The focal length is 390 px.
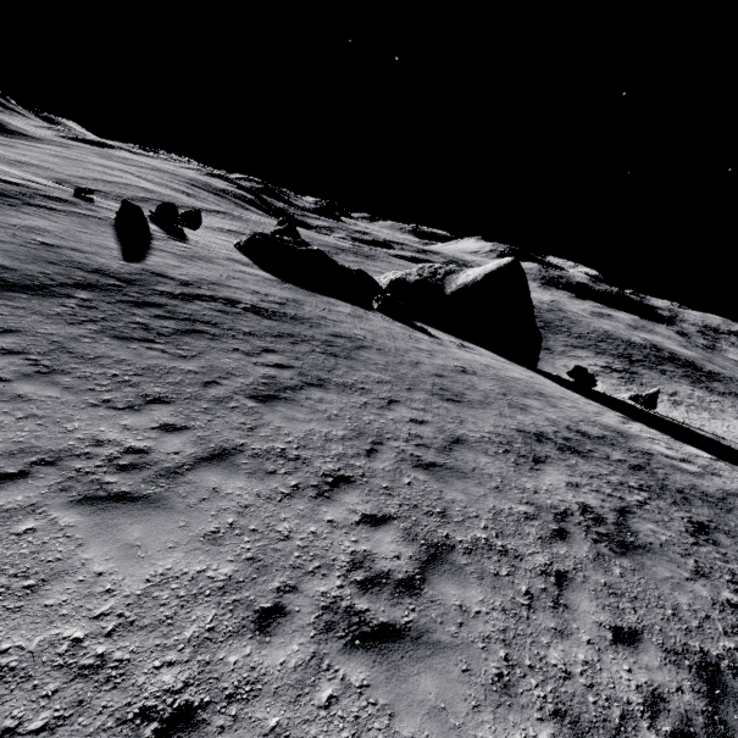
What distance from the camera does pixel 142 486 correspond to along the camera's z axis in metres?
5.99

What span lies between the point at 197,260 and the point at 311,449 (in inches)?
581

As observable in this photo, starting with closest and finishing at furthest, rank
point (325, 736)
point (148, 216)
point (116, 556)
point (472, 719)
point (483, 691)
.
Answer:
1. point (325, 736)
2. point (472, 719)
3. point (483, 691)
4. point (116, 556)
5. point (148, 216)

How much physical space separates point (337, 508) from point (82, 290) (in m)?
10.9

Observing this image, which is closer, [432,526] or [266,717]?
[266,717]

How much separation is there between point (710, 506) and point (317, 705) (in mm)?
12040

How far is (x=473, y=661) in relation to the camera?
488 cm

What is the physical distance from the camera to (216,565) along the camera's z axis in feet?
16.8

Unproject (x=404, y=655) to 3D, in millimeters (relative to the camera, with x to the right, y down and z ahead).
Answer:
(428, 3433, 4718)

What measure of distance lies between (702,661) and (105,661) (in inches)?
312

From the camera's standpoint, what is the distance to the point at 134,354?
9513 millimetres

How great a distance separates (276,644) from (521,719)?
9.45 ft

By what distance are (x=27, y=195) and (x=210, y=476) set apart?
22.9 meters

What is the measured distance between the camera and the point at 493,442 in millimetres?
10517

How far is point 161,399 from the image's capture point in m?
8.16

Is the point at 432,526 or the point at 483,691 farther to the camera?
the point at 432,526

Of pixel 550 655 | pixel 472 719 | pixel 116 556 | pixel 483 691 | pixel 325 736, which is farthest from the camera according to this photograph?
pixel 550 655

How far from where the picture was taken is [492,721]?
4312 millimetres

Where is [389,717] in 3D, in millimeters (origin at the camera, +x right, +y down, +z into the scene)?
(218, 3610, 4087)

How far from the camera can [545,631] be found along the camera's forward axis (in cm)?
556

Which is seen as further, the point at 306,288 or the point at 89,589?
the point at 306,288

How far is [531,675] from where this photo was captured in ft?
16.1

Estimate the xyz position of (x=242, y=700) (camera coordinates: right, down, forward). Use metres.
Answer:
(-1.24, 3.25, 3.89)
